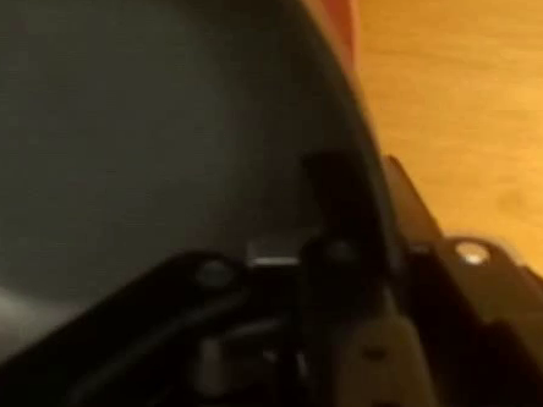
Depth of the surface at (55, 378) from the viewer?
~10.0 centimetres
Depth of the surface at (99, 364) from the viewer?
~10.2 centimetres
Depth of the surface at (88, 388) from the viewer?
~9.8 centimetres
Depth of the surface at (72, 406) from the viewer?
~9.6 centimetres
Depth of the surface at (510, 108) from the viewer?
~31.1 centimetres
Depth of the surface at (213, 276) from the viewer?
~12.0 centimetres
